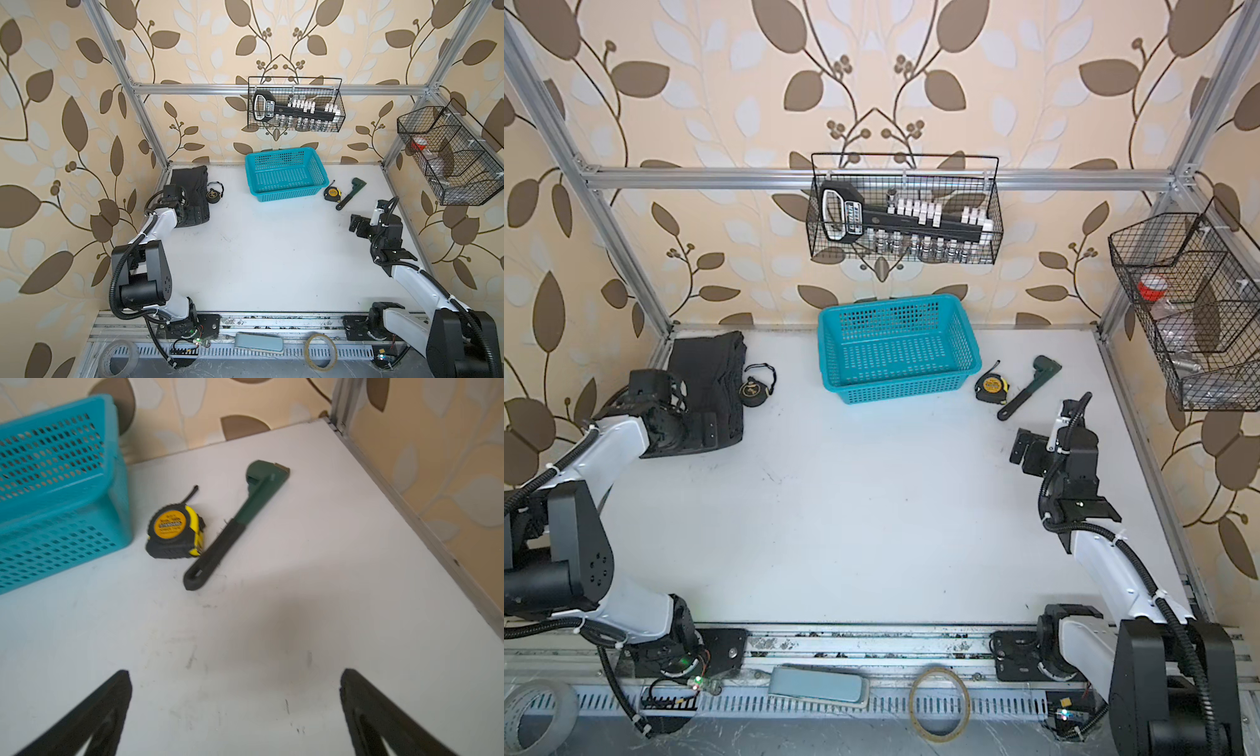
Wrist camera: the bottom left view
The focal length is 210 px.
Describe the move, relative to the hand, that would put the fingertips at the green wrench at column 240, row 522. right 1.3 cm, up 0.4 cm and forward 21.4 cm
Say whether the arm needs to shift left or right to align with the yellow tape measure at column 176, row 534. left
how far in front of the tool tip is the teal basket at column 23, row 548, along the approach around 15.4 cm
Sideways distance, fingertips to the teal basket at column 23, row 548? left 22.6 cm
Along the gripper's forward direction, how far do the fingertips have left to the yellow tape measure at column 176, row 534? around 18.4 cm
